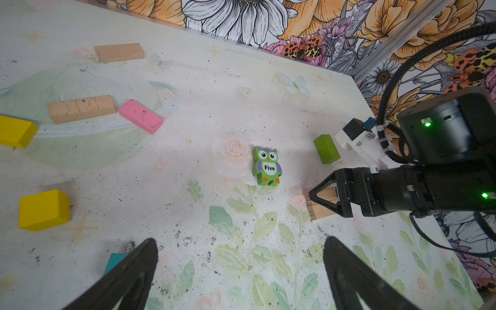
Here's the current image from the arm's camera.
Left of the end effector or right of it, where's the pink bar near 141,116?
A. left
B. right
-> A
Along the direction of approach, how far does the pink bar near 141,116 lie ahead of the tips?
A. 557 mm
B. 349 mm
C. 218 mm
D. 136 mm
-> C
